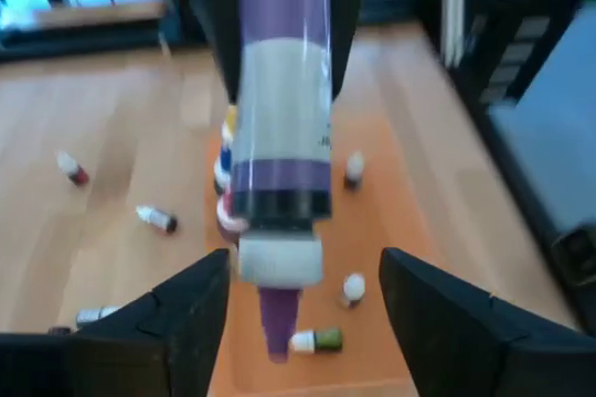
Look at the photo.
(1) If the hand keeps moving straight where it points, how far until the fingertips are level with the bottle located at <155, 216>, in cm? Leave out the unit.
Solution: 25.6
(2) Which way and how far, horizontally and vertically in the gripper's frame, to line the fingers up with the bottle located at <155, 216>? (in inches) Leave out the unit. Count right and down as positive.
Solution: -5.0, 3.5
